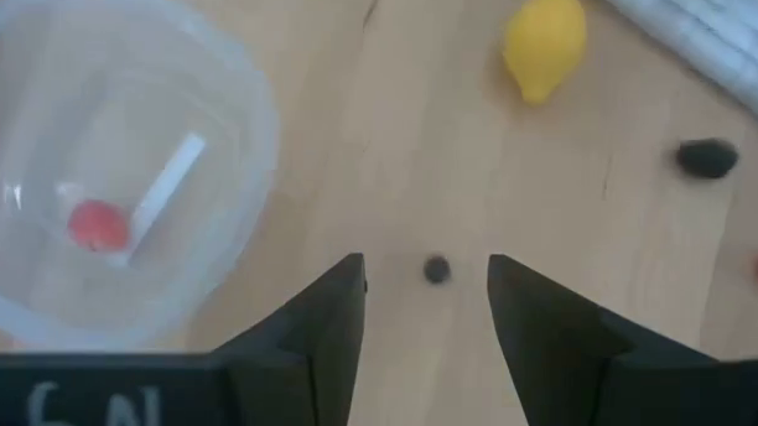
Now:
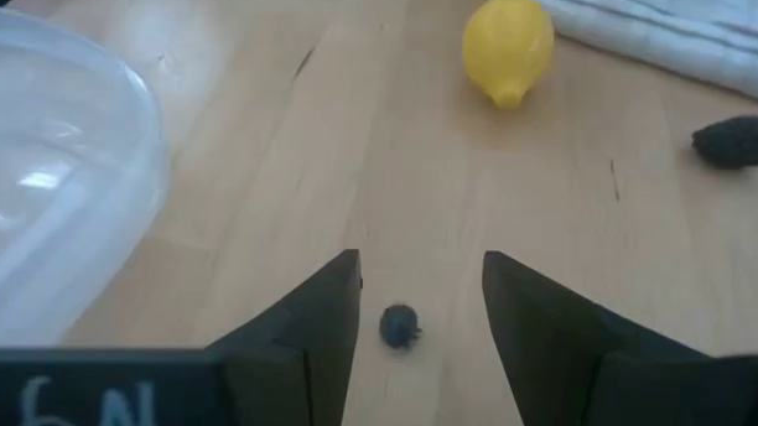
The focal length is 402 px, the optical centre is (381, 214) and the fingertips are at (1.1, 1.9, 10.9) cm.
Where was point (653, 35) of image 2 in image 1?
[693, 34]
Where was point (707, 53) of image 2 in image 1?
[729, 62]
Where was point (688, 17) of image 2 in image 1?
[731, 19]
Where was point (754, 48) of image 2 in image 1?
out of view
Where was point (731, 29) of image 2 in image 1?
out of view
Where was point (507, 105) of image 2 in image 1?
[532, 102]
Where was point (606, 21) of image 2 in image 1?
[659, 11]
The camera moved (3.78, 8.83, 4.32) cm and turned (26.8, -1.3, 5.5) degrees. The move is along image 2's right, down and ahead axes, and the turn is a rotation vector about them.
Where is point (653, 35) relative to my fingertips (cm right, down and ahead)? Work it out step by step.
In image 1: (693, 34)
Lens distortion: small
Without the rotation = (693, 34) rotated by (-26.8, 1.3, -5.5) degrees = (666, 205)
Disparity in y = 205 − 35 = 170 px
Pixels from centre = 205 − 214 = -9 px
Depth = (focal length × move down − pixels from centre × move ahead) / disparity = (402 × 8.83 − (-9) × 4.32) / 170 = (3549.66 − (-38.88)) / 170 = 3588.54 / 170 = 21.1 cm
Right of the camera ≈ 14.5 cm
Down from the camera ≈ -9.5 cm
From the fingertips = (right, down, depth) − fingertips = (14.5, -9.5, 21.1) − (1.1, 1.9, 10.9) = (13.4, -11.4, 10.2) cm
Would the fingertips close on that exact spot? no
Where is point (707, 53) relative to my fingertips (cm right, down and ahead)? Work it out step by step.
In image 1: (729, 62)
Lens distortion: small
Without the rotation = (729, 62) rotated by (-26.8, 1.3, -5.5) degrees = (711, 225)
Disparity in y = 225 − 53 = 172 px
Pixels from centre = 225 − 214 = 11 px
Depth = (focal length × move down − pixels from centre × move ahead) / disparity = (402 × 8.83 − 11 × 4.32) / 172 = (3549.66 − 47.52) / 172 = 3502.14 / 172 = 20.4 cm
Right of the camera ≈ 16.8 cm
Down from the camera ≈ -8.2 cm
From the fingertips = (right, down, depth) − fingertips = (16.8, -8.2, 20.4) − (1.1, 1.9, 10.9) = (15.7, -10.1, 9.5) cm
Would the fingertips close on that exact spot? no
